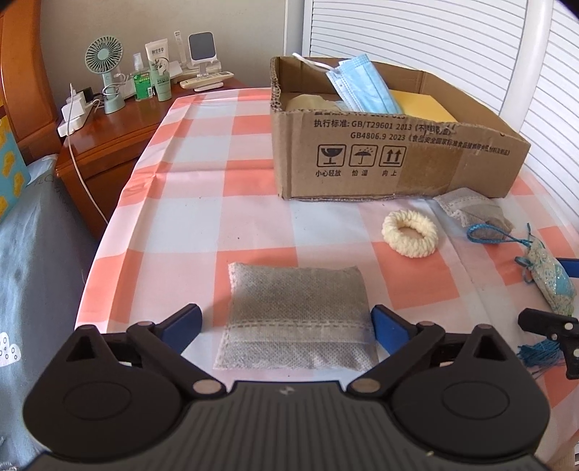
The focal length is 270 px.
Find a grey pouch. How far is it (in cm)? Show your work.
Location: (290, 317)
Edges: (229, 315), (370, 317)
Apparent size = √((370 − 229)² + (317 − 315)²) = 141 px
True size ≈ 7.0 cm
Distance = focal length × true size / apparent size = 270 × 7.0 / 141 = 13.4 cm
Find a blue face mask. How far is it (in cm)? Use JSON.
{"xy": [356, 80], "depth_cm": 22.6}
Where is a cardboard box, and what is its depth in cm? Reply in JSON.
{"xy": [326, 154], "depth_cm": 17.8}
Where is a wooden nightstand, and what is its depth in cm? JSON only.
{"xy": [107, 146], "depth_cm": 40.7}
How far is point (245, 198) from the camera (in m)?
0.21
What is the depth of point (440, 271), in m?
0.17
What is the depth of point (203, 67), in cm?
56.9
